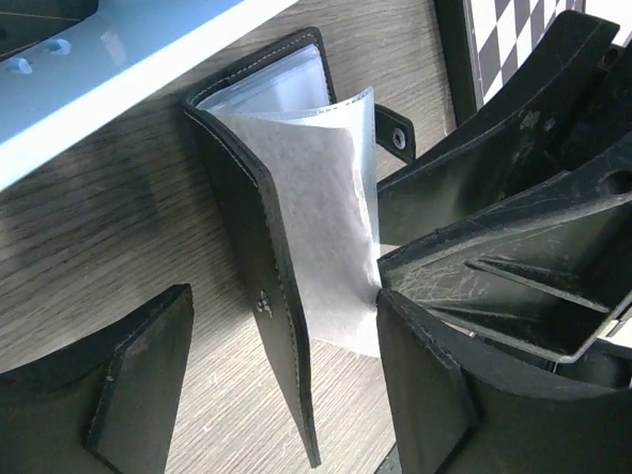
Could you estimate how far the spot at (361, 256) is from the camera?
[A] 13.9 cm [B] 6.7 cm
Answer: A
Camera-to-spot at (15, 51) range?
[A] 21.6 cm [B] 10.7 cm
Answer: B
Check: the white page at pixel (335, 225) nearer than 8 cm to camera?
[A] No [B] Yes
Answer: A
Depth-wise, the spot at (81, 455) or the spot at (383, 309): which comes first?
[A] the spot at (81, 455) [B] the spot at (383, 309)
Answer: A
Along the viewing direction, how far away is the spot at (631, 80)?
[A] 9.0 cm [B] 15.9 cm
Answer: B
